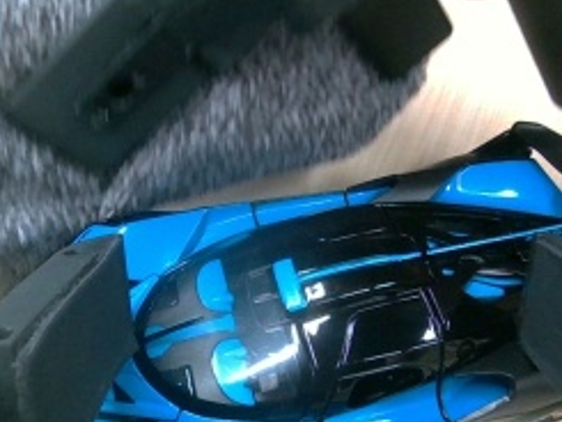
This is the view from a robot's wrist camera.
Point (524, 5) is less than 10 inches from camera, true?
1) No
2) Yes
2
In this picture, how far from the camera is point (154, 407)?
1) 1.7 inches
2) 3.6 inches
2
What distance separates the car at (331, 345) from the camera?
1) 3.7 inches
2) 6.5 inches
1
